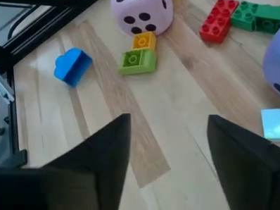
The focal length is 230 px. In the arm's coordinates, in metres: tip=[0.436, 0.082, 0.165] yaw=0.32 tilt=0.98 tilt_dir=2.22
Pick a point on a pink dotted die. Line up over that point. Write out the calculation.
Pink dotted die: at (140, 1)
Going straight down, the gripper lands at: (230, 178)
Error right in the image ≈ -0.070 m
Error up in the image ≈ 0.227 m
Image right, in the arm's axes = (cos(yaw), sin(yaw)) = (cos(0.32), sin(0.32)) = (0.949, 0.315)
Image up, in the arm's axes = (-sin(yaw), cos(yaw)) = (-0.315, 0.949)
Move = error right * image right + error up * image up = -0.070 * (0.949, 0.315) + 0.227 * (-0.315, 0.949) = (-0.138, 0.193) m
Goal = tip + move = (0.436, 0.082) + (-0.138, 0.193) = (0.298, 0.275) m
Length of the move = sqrt((-0.138)^2 + 0.193^2) = 0.237 m
Lined up before moving (within 0.02 m)? 0.237 >= 0.02, so no
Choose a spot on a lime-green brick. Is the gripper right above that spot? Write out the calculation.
Lime-green brick: at (139, 61)
Going straight down, the gripper lands at: (230, 178)
Error right in the image ≈ -0.098 m
Error up in the image ≈ 0.167 m
Image right, in the arm's axes = (cos(yaw), sin(yaw)) = (cos(0.32), sin(0.32)) = (0.949, 0.315)
Image up, in the arm's axes = (-sin(yaw), cos(yaw)) = (-0.315, 0.949)
Move = error right * image right + error up * image up = -0.098 * (0.949, 0.315) + 0.167 * (-0.315, 0.949) = (-0.146, 0.128) m
Goal = tip + move = (0.436, 0.082) + (-0.146, 0.128) = (0.290, 0.210) m
Length of the move = sqrt((-0.146)^2 + 0.128^2) = 0.194 m
Lined up (within 0.02 m)? 0.194 >= 0.02, so no
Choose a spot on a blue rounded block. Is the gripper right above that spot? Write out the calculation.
Blue rounded block: at (72, 67)
Going straight down, the gripper lands at: (230, 178)
Error right in the image ≈ -0.228 m
Error up in the image ≈ 0.192 m
Image right, in the arm's axes = (cos(yaw), sin(yaw)) = (cos(0.32), sin(0.32)) = (0.949, 0.315)
Image up, in the arm's axes = (-sin(yaw), cos(yaw)) = (-0.315, 0.949)
Move = error right * image right + error up * image up = -0.228 * (0.949, 0.315) + 0.192 * (-0.315, 0.949) = (-0.277, 0.110) m
Goal = tip + move = (0.436, 0.082) + (-0.277, 0.110) = (0.159, 0.192) m
Length of the move = sqrt((-0.277)^2 + 0.110^2) = 0.298 m
Lined up (within 0.02 m)? 0.298 >= 0.02, so no
